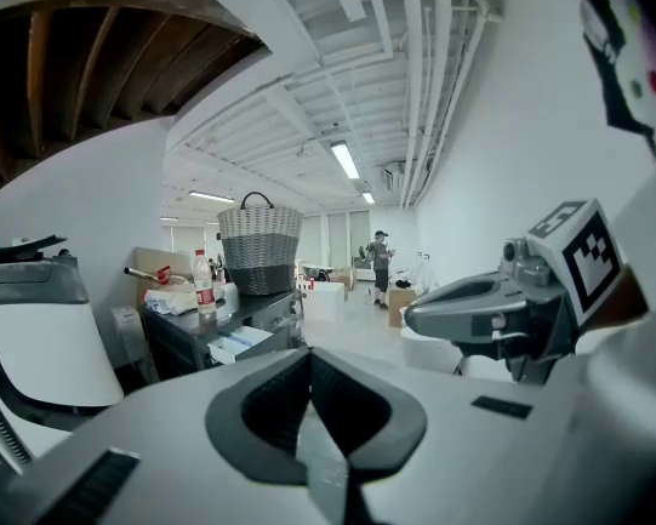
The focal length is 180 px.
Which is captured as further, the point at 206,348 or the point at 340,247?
the point at 340,247

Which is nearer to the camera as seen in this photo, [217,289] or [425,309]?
[425,309]

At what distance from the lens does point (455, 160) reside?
173.8 cm

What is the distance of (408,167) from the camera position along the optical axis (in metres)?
2.574

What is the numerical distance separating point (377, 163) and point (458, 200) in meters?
1.802

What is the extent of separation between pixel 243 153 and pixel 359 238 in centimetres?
343.0

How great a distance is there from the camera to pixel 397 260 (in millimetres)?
4757

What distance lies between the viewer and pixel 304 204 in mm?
4666

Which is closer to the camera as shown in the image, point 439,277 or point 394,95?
point 394,95

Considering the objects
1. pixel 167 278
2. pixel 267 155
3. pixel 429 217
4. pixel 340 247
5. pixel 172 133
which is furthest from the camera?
pixel 340 247

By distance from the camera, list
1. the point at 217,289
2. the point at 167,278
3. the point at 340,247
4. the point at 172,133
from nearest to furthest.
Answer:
the point at 217,289, the point at 167,278, the point at 172,133, the point at 340,247

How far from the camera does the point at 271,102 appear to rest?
1280 millimetres

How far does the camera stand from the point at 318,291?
123.62 inches

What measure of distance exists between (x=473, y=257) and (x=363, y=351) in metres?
1.586

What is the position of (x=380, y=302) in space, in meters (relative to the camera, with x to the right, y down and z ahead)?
(1.124, 0.858, 3.871)

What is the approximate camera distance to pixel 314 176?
12.102ft

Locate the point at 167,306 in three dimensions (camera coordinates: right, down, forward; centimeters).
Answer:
(-58.3, 16.9, 51.8)

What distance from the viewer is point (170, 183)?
9.662 feet

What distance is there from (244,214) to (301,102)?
1.731m

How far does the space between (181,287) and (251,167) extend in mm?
2975

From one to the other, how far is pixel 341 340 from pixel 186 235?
4.666 meters

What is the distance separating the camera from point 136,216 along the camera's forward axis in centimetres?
108.3

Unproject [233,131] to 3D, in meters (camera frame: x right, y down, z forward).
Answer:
(-1.212, -1.749, 1.896)
